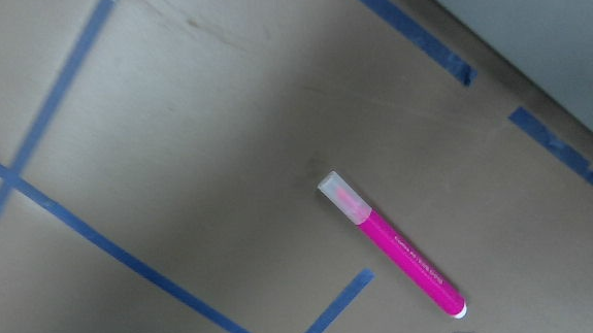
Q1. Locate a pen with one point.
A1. (395, 257)

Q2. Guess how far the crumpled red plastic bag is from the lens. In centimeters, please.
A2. no crumpled red plastic bag visible

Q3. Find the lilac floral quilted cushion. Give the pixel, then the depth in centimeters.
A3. no lilac floral quilted cushion in view

